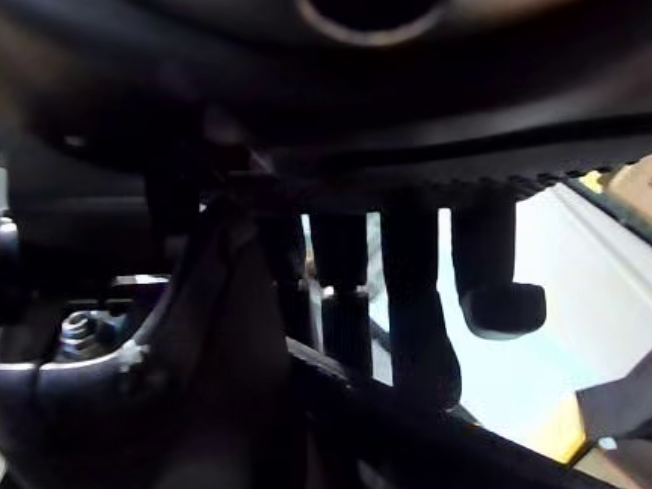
1. What's the depth of the point at (375, 169) in this frame (inches)? Tell me briefly.
2.5 in from the camera.
2. Length of the straight line joining the point at (375, 169) and the point at (233, 455) (inches)? Tell me briefly.
I get 1.8 in.
3. What depth would a depth sensor at the camera report for the point at (464, 172) (inches)? Tell me briefly.
Estimated at 2.7 in.
4. Compute the norm of the vector from the point at (248, 237) to the point at (507, 479). Use inches. Tell me briefly.
It comes to 1.9 in.
5. Distance of the point at (248, 237) from the lens (inches)? Tell me briefly.
I'd estimate 2.7 in.
6. What is the true 3D distance from the point at (224, 175) to the point at (151, 461) (inches)? Tell me briefly.
1.6 in
7. Could you estimate how far the point at (233, 455) is from the camera (inches)? Tell me briefly.
I'd say 2.5 in.
8. How far back from the lens is the point at (224, 175) (inches)? Tell me briefly.
It's 2.5 in away.
